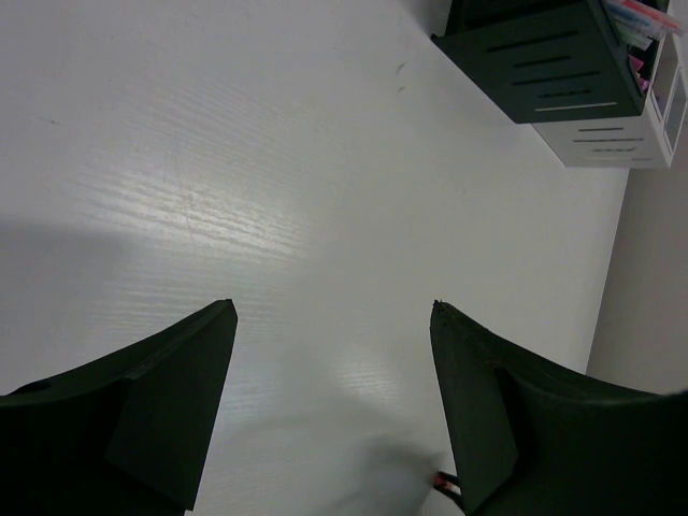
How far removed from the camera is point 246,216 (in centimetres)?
27.3

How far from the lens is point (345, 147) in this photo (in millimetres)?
324

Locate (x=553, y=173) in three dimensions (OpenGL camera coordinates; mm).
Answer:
(296, 122, -604)

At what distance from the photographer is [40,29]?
0.19 meters

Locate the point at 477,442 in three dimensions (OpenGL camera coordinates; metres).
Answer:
(0.030, -0.042, -0.095)

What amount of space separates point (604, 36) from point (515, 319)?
373 mm

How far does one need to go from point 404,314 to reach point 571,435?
0.35 metres

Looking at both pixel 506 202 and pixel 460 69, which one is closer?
pixel 460 69

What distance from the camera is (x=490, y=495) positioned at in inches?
3.46

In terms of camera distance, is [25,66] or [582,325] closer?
[25,66]

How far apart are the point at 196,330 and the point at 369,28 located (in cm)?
29.2

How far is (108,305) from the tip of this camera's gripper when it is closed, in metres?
0.14

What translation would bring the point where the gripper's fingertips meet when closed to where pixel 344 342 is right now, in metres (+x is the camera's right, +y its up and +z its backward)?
(0.004, -0.052, -0.205)

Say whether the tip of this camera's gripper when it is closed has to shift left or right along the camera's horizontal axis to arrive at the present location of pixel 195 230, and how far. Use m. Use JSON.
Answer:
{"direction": "left", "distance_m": 0.084}

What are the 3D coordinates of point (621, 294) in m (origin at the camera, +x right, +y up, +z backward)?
(0.609, -0.079, -0.929)

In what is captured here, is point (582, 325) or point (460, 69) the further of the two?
point (582, 325)

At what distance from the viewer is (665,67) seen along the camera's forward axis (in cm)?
48.1

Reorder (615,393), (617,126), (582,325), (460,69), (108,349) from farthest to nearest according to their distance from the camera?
1. (582,325)
2. (617,126)
3. (460,69)
4. (108,349)
5. (615,393)

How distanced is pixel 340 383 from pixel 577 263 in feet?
1.86

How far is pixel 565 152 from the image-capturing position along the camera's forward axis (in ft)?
1.91

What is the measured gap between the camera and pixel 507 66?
38.4 centimetres

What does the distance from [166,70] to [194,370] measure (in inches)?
7.23

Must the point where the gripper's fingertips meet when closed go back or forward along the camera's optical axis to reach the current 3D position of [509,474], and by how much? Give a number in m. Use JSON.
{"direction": "back", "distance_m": 0.072}

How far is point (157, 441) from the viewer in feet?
0.30

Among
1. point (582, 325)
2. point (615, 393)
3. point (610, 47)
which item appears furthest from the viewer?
point (582, 325)

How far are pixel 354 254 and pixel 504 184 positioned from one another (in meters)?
0.26

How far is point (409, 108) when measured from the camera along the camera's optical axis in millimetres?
367
